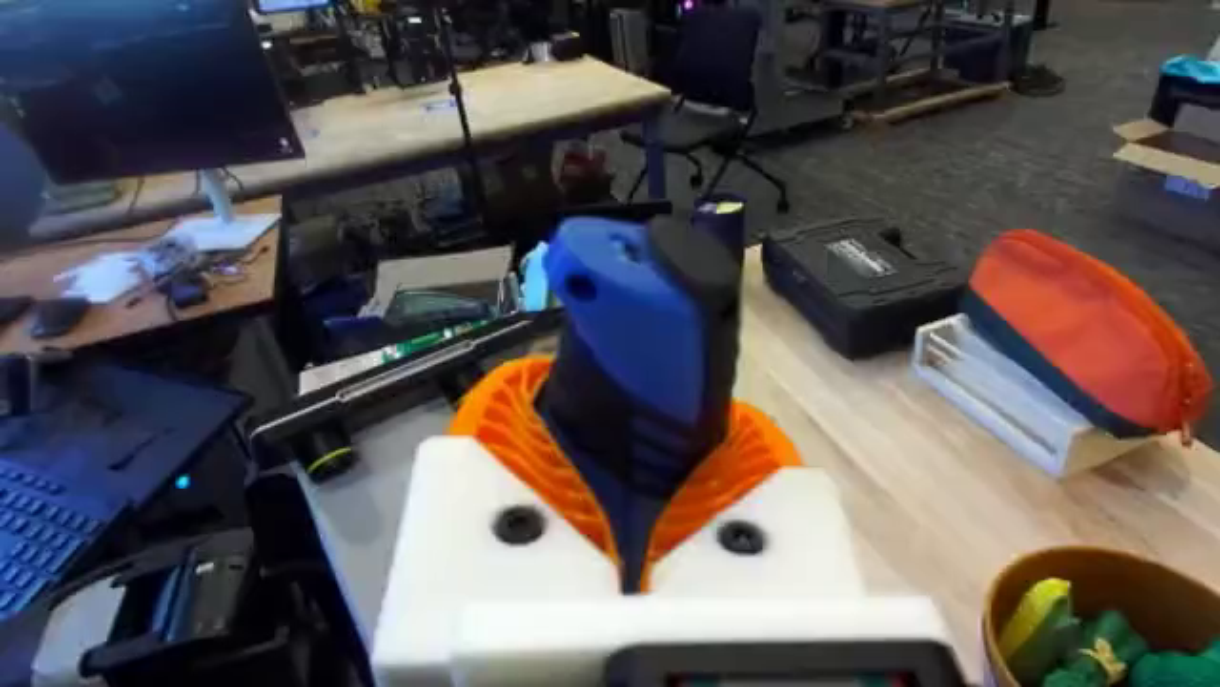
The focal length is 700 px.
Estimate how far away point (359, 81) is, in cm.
251.1
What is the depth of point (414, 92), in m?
2.303
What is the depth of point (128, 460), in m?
0.736
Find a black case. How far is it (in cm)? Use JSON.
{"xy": [870, 289], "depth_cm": 76.4}
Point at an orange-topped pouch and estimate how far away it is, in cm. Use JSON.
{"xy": [1053, 304], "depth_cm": 61.5}
